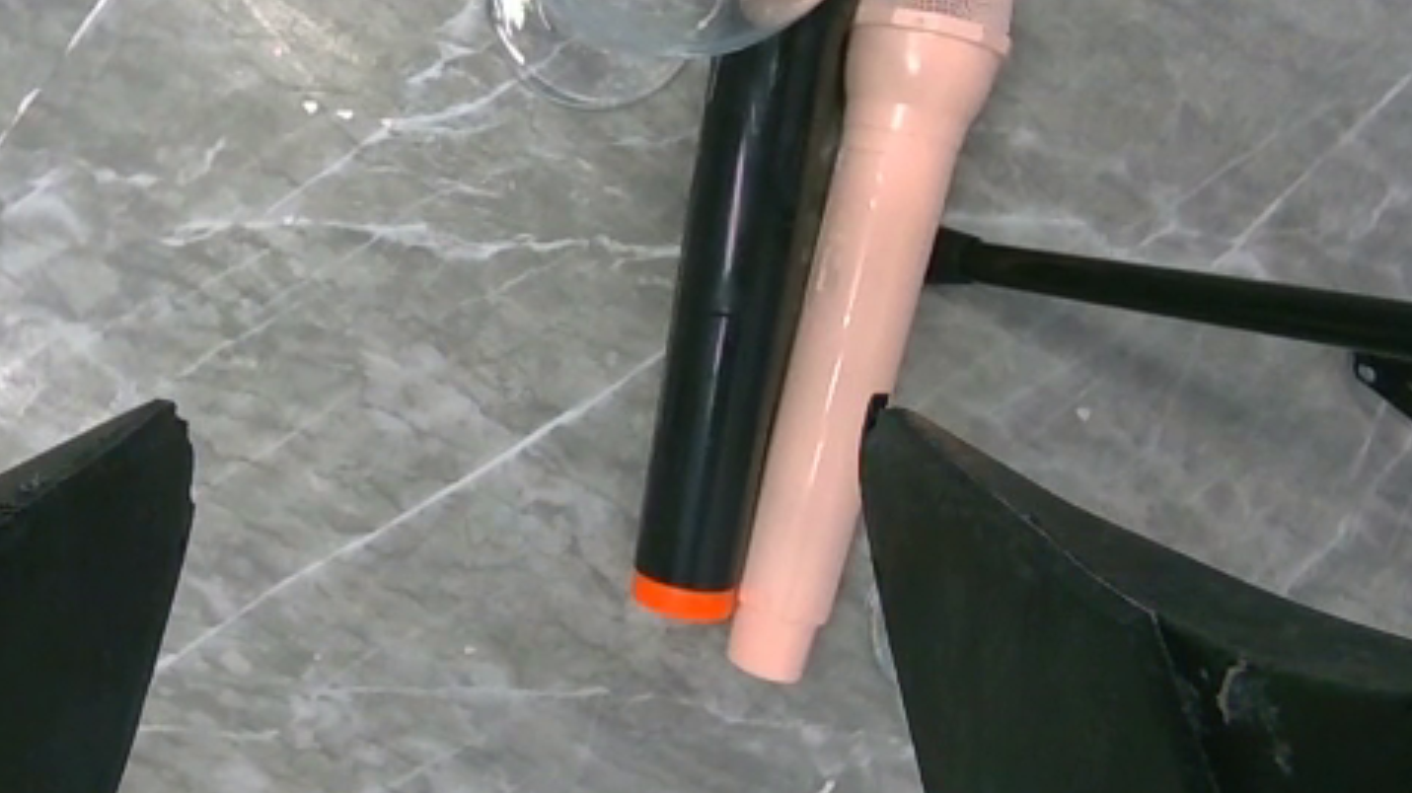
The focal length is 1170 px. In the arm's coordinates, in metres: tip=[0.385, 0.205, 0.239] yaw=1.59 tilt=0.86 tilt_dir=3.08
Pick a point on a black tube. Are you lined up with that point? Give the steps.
Black tube: at (1392, 329)
Where the gripper would land if lowered straight down: (489, 334)
Error right in the picture ≈ 0.199 m
Error up in the picture ≈ 0.007 m
Picture right, in the arm's axes = (cos(yaw), sin(yaw)) = (cos(1.59), sin(1.59)) = (-0.019, 1.000)
Picture up, in the arm's axes = (-sin(yaw), cos(yaw)) = (-1.000, -0.019)
Move = error right * picture right + error up * picture up = 0.199 * (-0.019, 1.000) + 0.007 * (-1.000, -0.019) = (-0.011, 0.199) m
Target = tip + move = (0.385, 0.205) + (-0.011, 0.199) = (0.374, 0.404) m
Length of the move = sqrt((-0.011)^2 + 0.199^2) = 0.199 m
Lined up (within 0.02 m)? 0.199 >= 0.02, so no
